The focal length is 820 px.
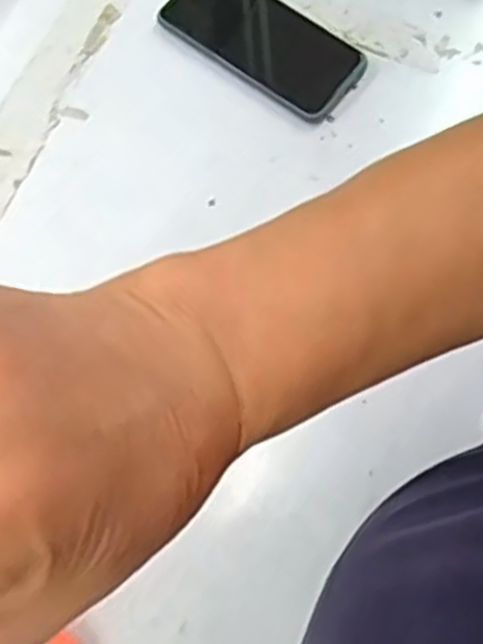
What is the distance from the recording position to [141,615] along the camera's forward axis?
0.503 meters

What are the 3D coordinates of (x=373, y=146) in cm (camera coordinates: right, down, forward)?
(9.9, -13.3, 60.1)

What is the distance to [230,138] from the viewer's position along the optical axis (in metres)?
0.600

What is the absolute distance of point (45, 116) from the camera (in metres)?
0.613

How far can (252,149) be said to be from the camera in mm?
599

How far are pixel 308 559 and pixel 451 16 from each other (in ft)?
1.393

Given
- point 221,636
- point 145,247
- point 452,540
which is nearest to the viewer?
point 452,540

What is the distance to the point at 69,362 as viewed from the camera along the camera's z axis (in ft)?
0.558

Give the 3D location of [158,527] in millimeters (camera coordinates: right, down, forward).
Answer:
(-17, 43, 182)

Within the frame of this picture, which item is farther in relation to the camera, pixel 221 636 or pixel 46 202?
pixel 46 202

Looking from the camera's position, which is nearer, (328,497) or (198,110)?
(328,497)

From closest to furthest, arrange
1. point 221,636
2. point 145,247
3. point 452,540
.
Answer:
point 452,540 → point 221,636 → point 145,247

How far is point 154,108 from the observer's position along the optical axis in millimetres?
606

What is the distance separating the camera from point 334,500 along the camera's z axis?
20.44 inches

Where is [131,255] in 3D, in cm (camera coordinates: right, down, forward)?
(-7.8, -4.9, 59.2)

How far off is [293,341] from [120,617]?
1.126ft

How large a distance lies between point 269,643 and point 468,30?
464mm

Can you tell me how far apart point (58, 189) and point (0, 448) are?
1.566ft

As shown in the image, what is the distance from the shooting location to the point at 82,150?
0.605 meters

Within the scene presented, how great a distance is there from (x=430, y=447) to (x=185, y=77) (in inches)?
12.76

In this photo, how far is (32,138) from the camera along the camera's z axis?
0.608m

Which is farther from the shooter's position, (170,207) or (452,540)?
(170,207)

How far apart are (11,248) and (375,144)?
0.274 m
